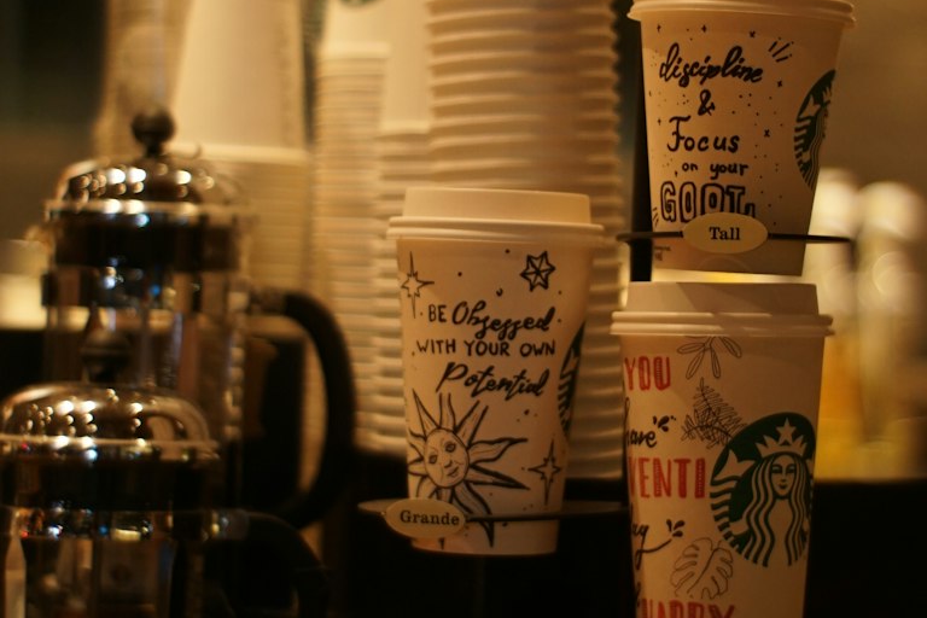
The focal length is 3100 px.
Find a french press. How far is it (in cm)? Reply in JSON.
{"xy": [185, 299], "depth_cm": 154.0}
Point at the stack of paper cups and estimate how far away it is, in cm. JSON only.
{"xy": [369, 97], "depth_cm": 169.6}
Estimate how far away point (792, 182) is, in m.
1.304
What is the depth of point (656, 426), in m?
1.291
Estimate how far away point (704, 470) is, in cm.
127.6
